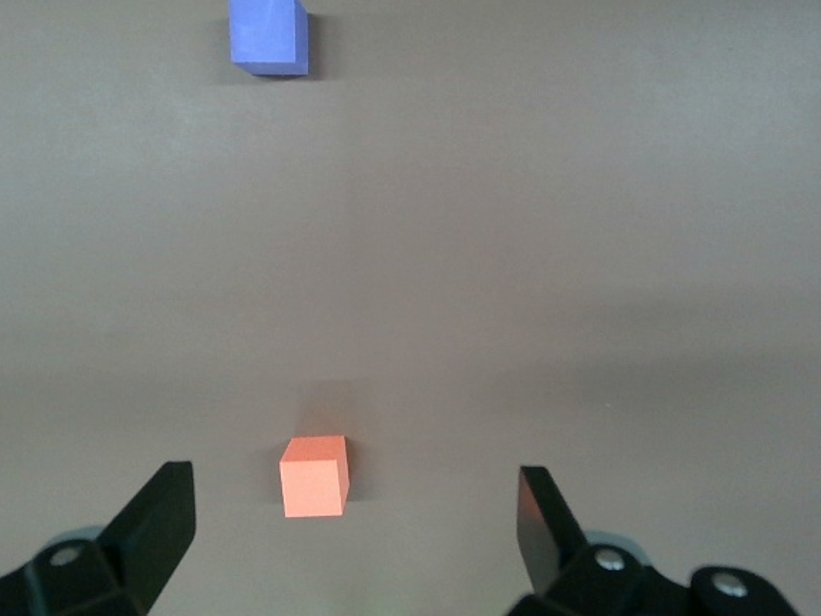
<question>Figure out the distance from the fingertips to the orange block at (313, 464). In centimeters, please. Digits only.</question>
<answer>43.5</answer>
